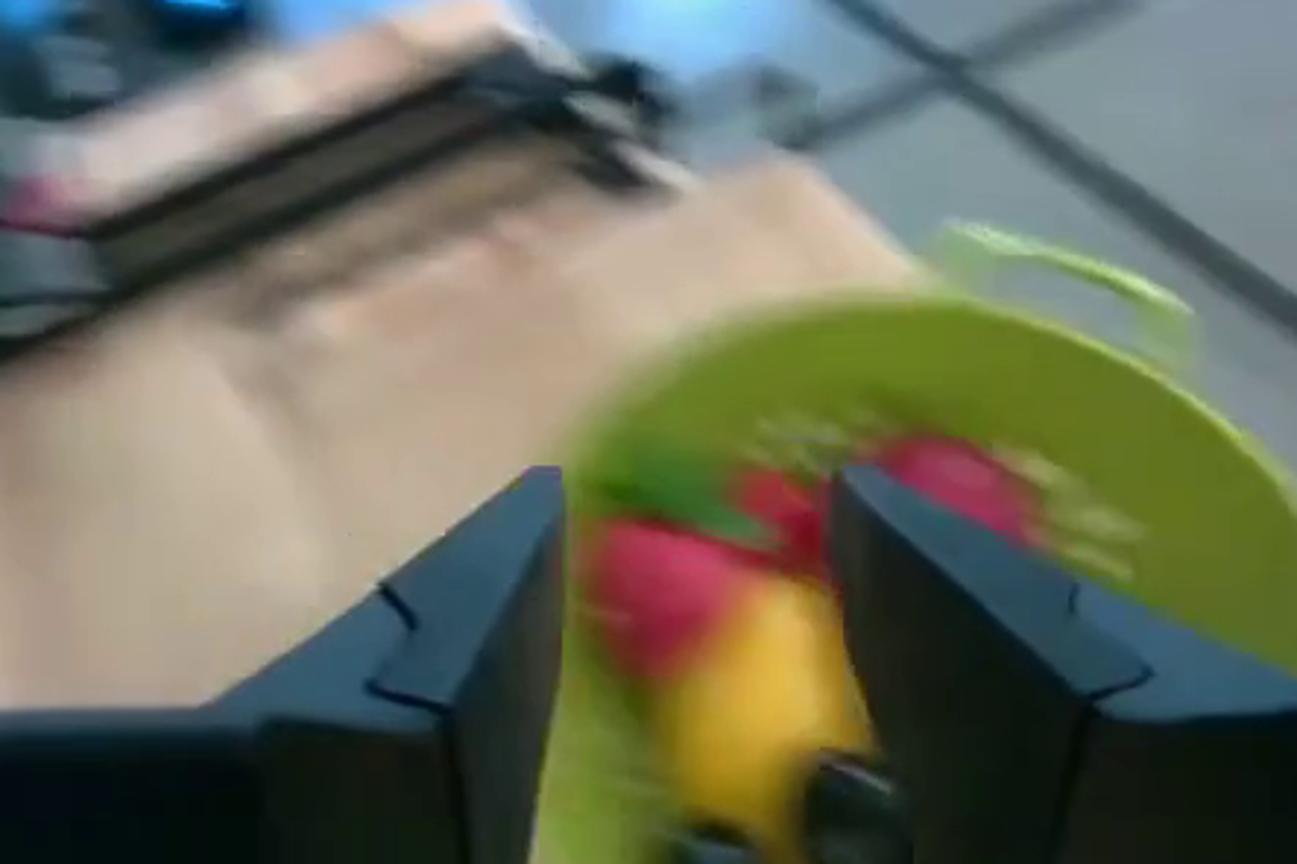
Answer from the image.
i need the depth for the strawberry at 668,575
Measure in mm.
Around 185 millimetres

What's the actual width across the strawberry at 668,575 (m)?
Around 0.027 metres

